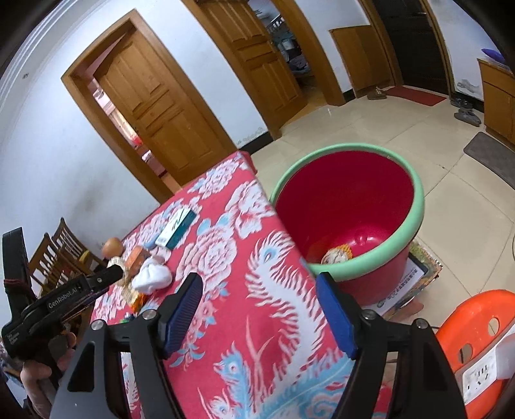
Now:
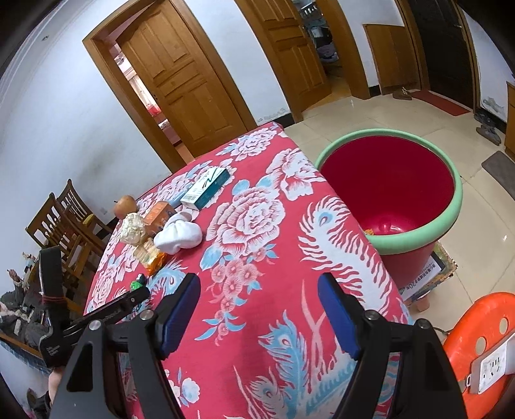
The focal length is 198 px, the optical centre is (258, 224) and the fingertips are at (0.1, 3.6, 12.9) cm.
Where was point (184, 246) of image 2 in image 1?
[157, 287]
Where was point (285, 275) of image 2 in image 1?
[234, 311]
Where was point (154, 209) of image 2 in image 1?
[132, 253]
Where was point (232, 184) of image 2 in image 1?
[197, 224]
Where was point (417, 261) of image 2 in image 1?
[393, 272]
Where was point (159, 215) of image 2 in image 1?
[136, 259]
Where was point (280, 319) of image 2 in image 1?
[229, 349]
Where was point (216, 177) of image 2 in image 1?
[183, 218]
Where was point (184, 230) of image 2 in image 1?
[155, 273]
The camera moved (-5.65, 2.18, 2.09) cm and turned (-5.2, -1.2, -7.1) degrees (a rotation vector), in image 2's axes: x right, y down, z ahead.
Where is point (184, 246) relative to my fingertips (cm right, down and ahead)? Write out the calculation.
In image 1: (157, 287)
Lens distortion: too large to triangulate
Depth: about 24.2 cm
Right of the camera: about -9.5 cm
Down from the camera: about 2.9 cm
From the fingertips = (right, down, depth) - fingertips = (-9.5, 2.9, 24.2) - (0.1, 3.6, 12.9) = (-9.6, -0.7, 11.3) cm
Would the fingertips close on that exact spot? no
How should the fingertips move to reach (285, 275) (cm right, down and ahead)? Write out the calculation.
In image 1: (234, 311)
Lens distortion: too large to triangulate
Depth: about 17.8 cm
Right of the camera: about 2.5 cm
Down from the camera: about 4.8 cm
From the fingertips = (right, down, depth) - fingertips = (2.5, 4.8, 17.8) - (0.1, 3.6, 12.9) = (2.4, 1.2, 4.9) cm
Would the fingertips close on that exact spot? no
